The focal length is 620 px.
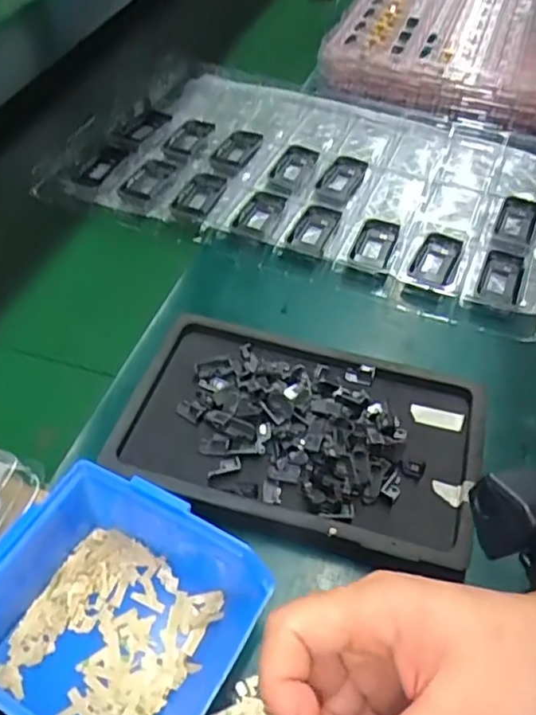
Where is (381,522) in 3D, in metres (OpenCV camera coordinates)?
(0.073, 0.106, 0.397)

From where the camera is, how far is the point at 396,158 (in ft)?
2.29

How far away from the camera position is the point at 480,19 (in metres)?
0.80

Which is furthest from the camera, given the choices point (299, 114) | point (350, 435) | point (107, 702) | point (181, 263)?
point (299, 114)

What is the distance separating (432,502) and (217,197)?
384 millimetres

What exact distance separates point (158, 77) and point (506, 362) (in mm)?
543

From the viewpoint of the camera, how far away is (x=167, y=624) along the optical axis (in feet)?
1.19

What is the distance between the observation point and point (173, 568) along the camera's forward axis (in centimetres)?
38.4

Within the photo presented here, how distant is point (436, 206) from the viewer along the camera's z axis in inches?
25.55

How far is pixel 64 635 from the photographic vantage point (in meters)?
0.35

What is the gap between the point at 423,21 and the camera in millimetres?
791

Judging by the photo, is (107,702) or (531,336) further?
(531,336)

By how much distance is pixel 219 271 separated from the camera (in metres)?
0.58

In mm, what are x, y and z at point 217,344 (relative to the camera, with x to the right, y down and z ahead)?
(-40, -10, 492)

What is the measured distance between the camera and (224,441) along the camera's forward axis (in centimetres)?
42.8

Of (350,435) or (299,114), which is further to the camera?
(299,114)

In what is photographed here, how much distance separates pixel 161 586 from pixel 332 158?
497mm

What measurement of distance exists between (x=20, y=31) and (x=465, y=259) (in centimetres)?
100.2

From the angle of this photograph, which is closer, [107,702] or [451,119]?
[107,702]

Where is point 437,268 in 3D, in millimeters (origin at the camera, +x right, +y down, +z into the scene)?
(160, -84, 590)

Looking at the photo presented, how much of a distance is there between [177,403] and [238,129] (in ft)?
1.27

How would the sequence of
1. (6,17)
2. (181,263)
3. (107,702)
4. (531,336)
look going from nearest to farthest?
(107,702) → (531,336) → (181,263) → (6,17)

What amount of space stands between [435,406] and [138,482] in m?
0.23
